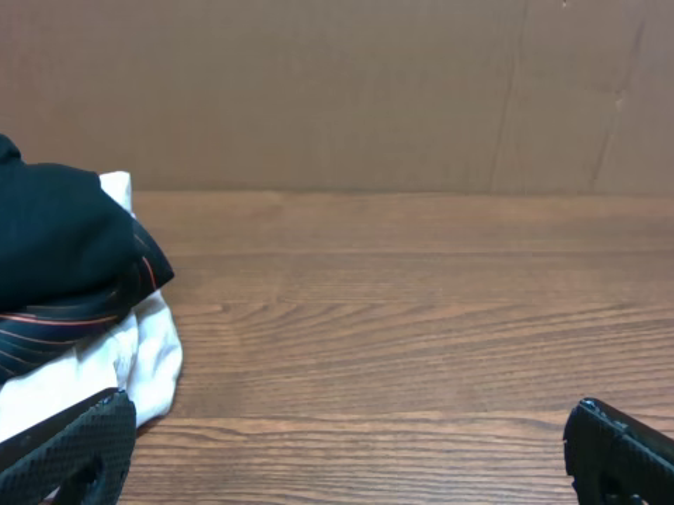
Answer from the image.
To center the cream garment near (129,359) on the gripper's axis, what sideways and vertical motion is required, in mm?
Left: 137 millimetres; down: 109 millimetres
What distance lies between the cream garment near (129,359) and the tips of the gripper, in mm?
~231 millimetres
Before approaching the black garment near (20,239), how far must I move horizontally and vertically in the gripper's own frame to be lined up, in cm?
Left: 17.5 centimetres; down: 2.5 centimetres
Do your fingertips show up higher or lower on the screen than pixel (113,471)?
Higher
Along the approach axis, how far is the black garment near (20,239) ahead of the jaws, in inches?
~5.7 inches
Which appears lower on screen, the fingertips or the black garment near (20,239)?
The fingertips
